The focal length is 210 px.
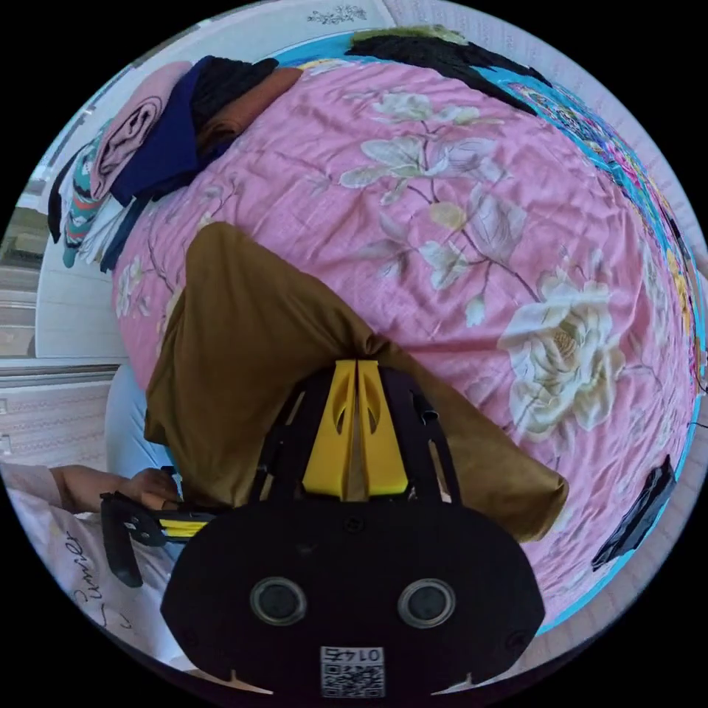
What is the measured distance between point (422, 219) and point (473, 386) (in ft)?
0.570

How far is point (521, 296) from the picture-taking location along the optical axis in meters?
0.159

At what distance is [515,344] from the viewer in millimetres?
163

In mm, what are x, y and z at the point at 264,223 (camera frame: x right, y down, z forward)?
(-106, -166, 208)

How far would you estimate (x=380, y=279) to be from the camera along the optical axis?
0.619 feet

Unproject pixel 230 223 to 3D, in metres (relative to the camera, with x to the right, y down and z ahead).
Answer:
(-0.166, -0.187, 0.217)

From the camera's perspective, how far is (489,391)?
0.168 m

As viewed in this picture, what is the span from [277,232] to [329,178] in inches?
3.69

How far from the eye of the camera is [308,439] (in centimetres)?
7.4

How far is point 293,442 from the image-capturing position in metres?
0.072

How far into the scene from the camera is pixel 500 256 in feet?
0.533

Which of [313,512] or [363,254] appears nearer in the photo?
[313,512]

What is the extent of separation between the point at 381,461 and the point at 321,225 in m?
0.229

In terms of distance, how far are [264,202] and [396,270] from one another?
196 millimetres

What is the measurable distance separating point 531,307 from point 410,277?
13.0 cm

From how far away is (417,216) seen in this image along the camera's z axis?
0.177m

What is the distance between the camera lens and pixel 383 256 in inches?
7.37

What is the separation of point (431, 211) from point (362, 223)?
0.244ft

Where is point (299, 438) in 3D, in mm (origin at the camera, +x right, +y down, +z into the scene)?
(-20, 30, 74)

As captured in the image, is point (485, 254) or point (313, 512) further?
point (485, 254)
